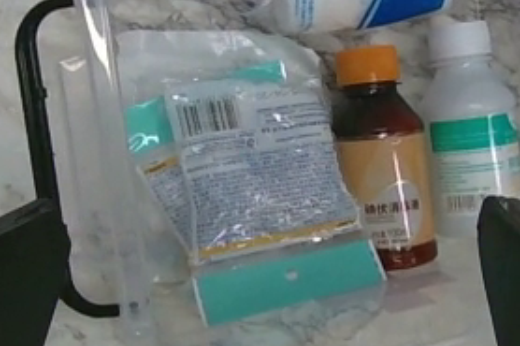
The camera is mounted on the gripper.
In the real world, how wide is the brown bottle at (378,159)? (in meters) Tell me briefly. Measured across, the brown bottle at (378,159) comes to 0.040 m.
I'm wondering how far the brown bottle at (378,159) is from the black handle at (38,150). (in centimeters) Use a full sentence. The real-world distance between the black handle at (38,150) and the brown bottle at (378,159) is approximately 14.2 cm.
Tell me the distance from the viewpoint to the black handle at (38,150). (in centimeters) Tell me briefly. The black handle at (38,150) sits 29.9 cm from the camera.
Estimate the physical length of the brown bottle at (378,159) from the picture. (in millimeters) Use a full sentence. Tip to tip, the brown bottle at (378,159) measures about 98 mm.
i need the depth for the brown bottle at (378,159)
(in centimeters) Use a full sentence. The distance between the lens and the brown bottle at (378,159) is 31.7 cm.
